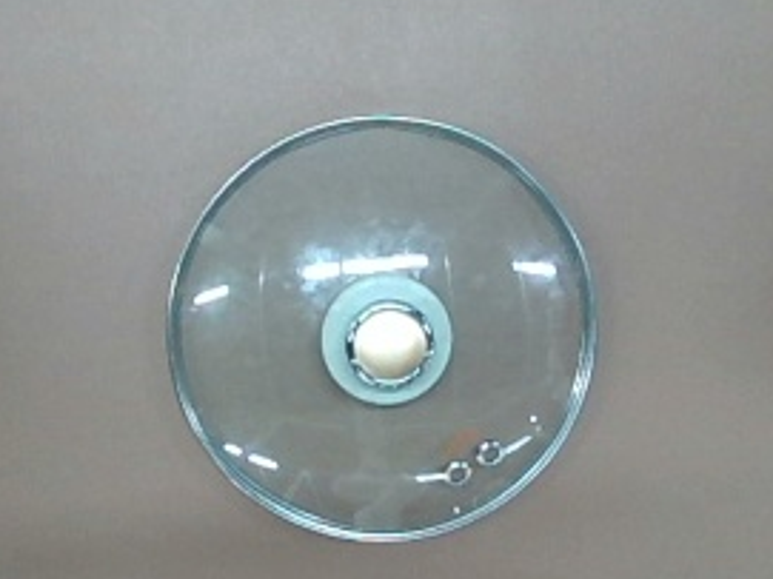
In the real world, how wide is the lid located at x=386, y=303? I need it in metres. about 0.24 m
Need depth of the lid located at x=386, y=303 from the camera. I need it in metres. about 0.61 m
